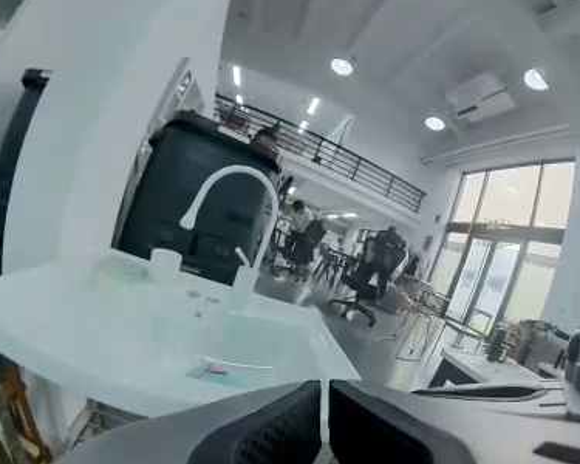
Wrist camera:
### At what distance from the camera does the spot at <501, 119> appear?
1: 8.64 meters
2: 3.97 meters
3: 18.79 meters
4: 1.83 meters
2

### How far away does the spot at <195, 104> sit from the point where this was shot?
1: 1.43 meters
2: 4.41 meters
3: 2.51 meters
3

### The spot at <464, 79> from the spot at <180, 153>, distance?
1: 26.81 meters
2: 56.97 meters
3: 5.93 meters
4: 12.61 meters
3

### What is the depth value of the spot at <229, 322>?
1: 1.14 meters
2: 2.24 meters
3: 0.58 meters
3

